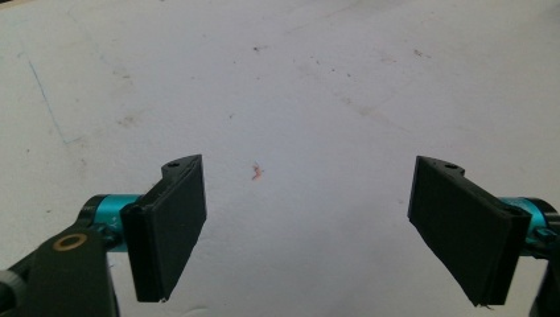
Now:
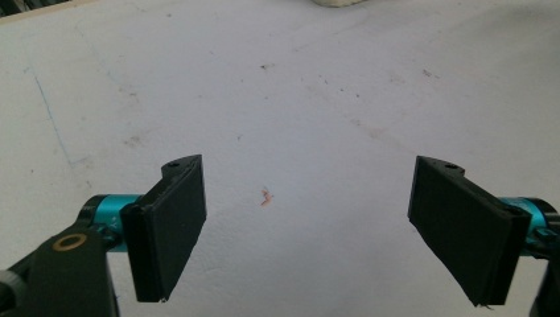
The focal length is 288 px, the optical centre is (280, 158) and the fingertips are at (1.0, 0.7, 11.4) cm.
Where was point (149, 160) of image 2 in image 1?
[143, 139]
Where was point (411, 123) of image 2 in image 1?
[401, 101]
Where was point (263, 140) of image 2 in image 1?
[255, 119]
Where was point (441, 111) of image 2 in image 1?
[431, 89]
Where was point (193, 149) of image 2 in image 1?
[186, 128]
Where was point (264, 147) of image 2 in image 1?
[256, 125]
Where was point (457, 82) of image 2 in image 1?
[448, 61]
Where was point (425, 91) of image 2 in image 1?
[416, 70]
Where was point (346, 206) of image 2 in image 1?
[336, 180]
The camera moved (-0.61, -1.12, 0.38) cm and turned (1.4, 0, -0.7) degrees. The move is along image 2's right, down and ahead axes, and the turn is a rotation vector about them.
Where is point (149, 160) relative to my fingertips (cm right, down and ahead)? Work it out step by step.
In image 1: (143, 139)
Lens distortion: small
Without the rotation = (143, 139) rotated by (-1.4, 0, 0.7) degrees = (143, 144)
Parallax in y = 144 - 160 = -16 px
Pixels from centre = 144 - 158 = -14 px
Depth = (focal length × move down - pixels from centre × move ahead) / parallax = (288 × (-1.12) - (-14) × 0.38) / (-16) = (-322.56 - (-5.32)) / (-16) = -317.24 / (-16) = 19.8 cm
Right of the camera = (x - centre x) × depth / focal length = (149 - 280) × 19.8 / 288 = -9.0 cm
Down from the camera = (y - centre y) × depth / focal length = (160 - 158) × 19.8 / 288 = 0.1 cm
From the fingertips = (right, down, depth) - fingertips = (-9.0, 0.1, 19.8) - (1.0, 0.7, 11.4) = (-10.0, -0.6, 8.4) cm
Would closing now pinch that exact spot? no
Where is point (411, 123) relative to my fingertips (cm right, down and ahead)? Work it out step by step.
In image 1: (401, 101)
Lens distortion: small, but the parallax is too slight for a reliable depth
Estimated depth ≈ 21.7 cm
Right of the camera = (x - centre x) × depth / focal length = (411 - 280) × 21.7 / 288 = 9.9 cm
Down from the camera = (y - centre y) × depth / focal length = (123 - 158) × 21.7 / 288 = -2.6 cm
From the fingertips = (right, down, depth) - fingertips = (9.9, -2.6, 21.7) - (1.0, 0.7, 11.4) = (8.9, -3.3, 10.3) cm
Would closing now pinch that exact spot? no
